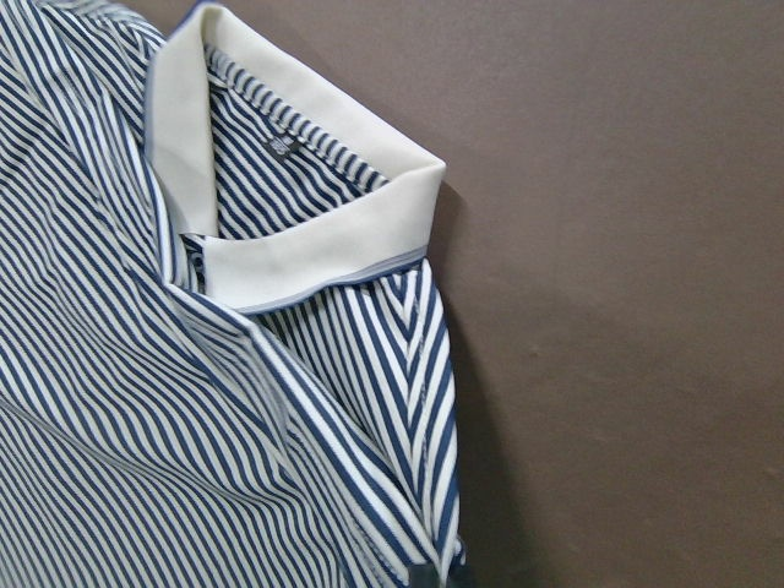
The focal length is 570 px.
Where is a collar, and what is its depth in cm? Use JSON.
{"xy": [374, 235], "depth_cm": 21.4}
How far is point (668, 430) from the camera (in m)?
0.205
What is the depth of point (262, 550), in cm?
25.0
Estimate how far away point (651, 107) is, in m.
0.215
